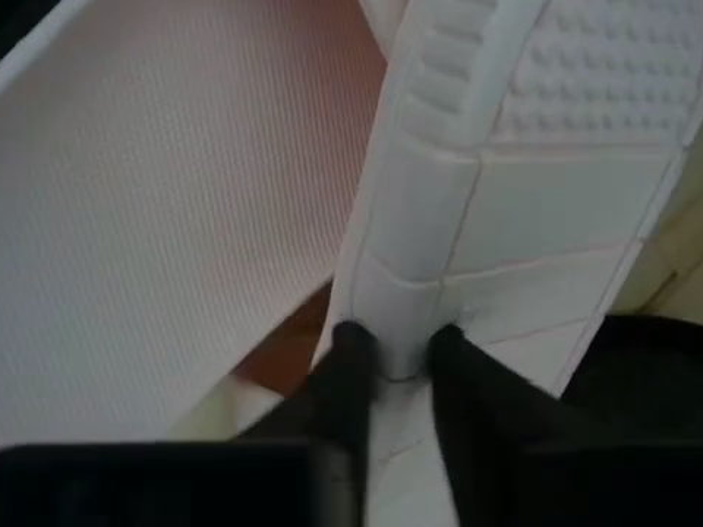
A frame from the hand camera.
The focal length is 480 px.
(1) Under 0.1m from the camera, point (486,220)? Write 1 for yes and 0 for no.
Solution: 1
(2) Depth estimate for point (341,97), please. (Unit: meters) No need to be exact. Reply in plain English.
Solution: The estimated depth of point (341,97) from the camera is 0.15m.
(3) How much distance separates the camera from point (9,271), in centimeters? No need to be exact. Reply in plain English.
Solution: The distance between the lens and point (9,271) is 14cm.
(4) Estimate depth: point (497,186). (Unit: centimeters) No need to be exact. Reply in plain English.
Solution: The distance from the camera to point (497,186) is 8cm.
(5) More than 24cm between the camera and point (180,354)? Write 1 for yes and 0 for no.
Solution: 0
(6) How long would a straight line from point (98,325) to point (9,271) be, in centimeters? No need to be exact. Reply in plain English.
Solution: The 3D distance between point (98,325) and point (9,271) comes to 3cm.
